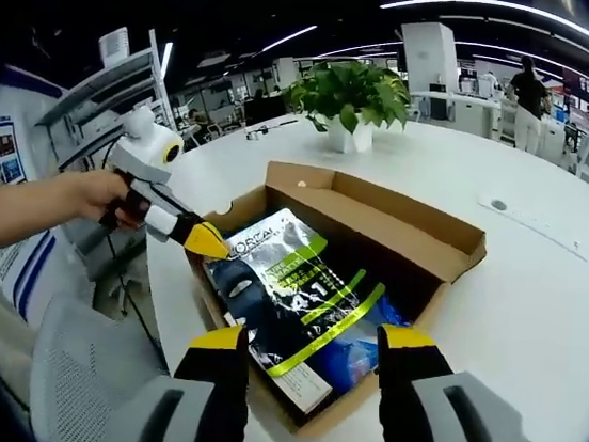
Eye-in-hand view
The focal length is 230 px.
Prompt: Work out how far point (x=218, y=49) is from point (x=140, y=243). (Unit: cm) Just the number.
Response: 529.2

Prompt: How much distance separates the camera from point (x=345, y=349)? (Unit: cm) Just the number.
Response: 14.8

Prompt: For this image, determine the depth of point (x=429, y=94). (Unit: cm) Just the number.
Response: 260.5

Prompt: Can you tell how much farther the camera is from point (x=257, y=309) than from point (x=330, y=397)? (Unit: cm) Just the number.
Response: 6.7

